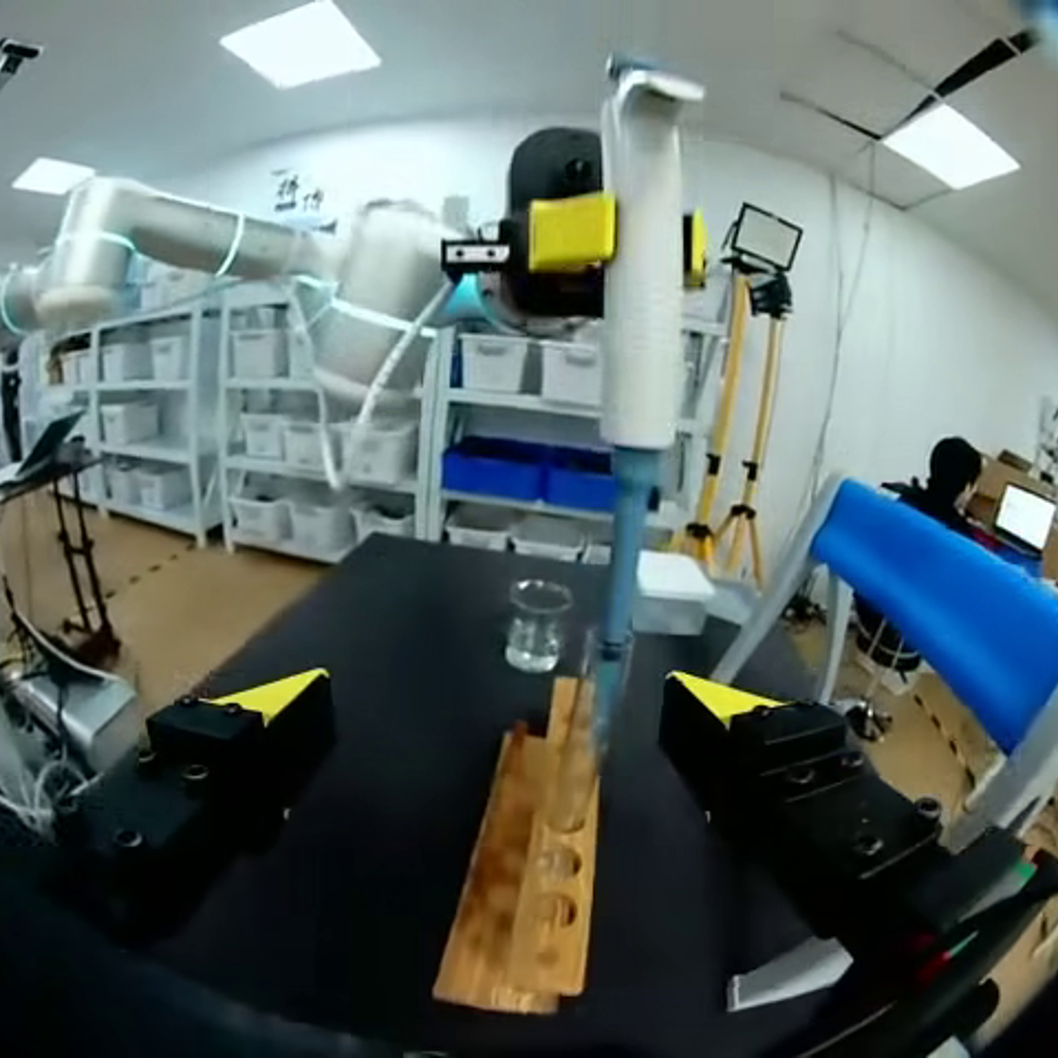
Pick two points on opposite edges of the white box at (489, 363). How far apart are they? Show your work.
Actual span ≈ 25.3 cm
Opposite edges: (463, 363), (525, 363)
Apparent span = 525 - 463 = 62 px
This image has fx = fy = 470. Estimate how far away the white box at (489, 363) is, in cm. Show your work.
Depth = focal length * actual span / apparent span = 470 * 25.3 / 62 = 191.8 cm
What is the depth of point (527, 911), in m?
0.16
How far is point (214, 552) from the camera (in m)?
2.28
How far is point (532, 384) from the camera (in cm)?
198.6
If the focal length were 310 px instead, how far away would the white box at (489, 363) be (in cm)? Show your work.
Depth = focal length * actual span / apparent span = 310 * 25.3 / 62 = 126.5 cm
